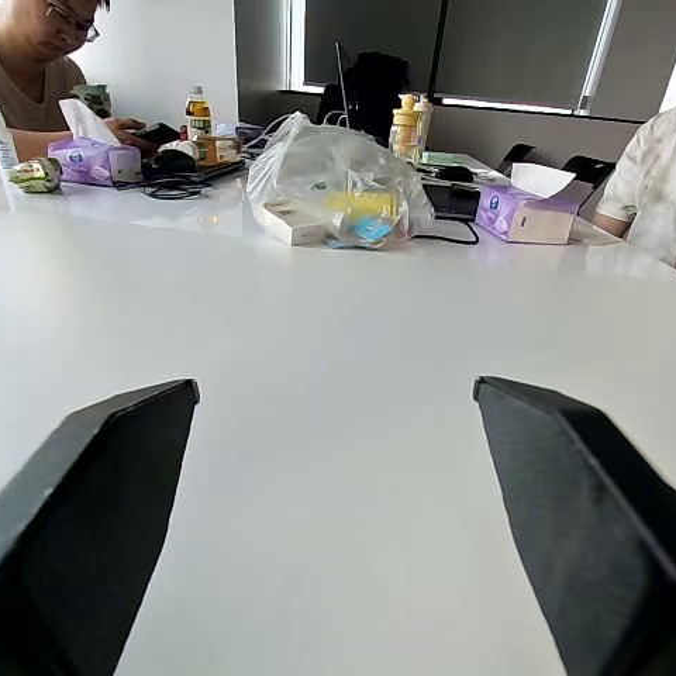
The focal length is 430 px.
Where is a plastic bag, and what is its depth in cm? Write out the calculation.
Location: (333, 172)
Edges: (256, 161), (431, 205)
Apparent size = √((431 - 256)² + (205 - 161)²) = 180 px
Physical size ≈ 24.7 cm
Distance from the camera = focal length · physical size / apparent size = 430 · 24.7 / 180 = 59.0 cm
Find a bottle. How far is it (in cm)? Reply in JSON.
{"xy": [197, 109], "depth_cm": 90.6}
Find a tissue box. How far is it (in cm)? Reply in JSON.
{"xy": [92, 162], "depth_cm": 71.4}
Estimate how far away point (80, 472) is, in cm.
6.1
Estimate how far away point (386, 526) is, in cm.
18.9
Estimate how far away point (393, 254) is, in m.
0.541
